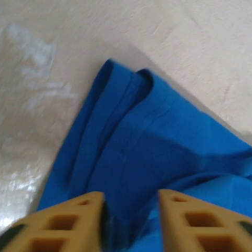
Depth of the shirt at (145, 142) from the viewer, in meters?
0.130 meters.

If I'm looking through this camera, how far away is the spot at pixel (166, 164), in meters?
0.141 meters.

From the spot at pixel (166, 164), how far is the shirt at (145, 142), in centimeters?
2.4 centimeters.

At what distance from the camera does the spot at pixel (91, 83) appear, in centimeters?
11.5 centimeters.

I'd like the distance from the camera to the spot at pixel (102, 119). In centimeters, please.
11.7 centimeters.

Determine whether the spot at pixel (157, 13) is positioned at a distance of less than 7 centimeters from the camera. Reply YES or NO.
NO.

